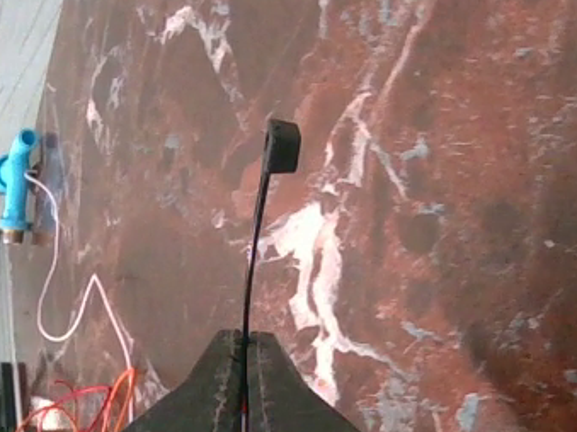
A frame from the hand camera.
Next, the distance between the spot at pixel 332,68 and the spot at pixel 121,26. Answer in cm. Tell me briefly. 25.3 centimeters
Which is at less depth: the spot at pixel 344,301 or the spot at pixel 68,341? Tell me briefly. Looks like the spot at pixel 344,301.
What distance separates the spot at pixel 240,63 from the spot at pixel 378,179? Answer in cm. Tell me briefly. ~10.5 centimeters
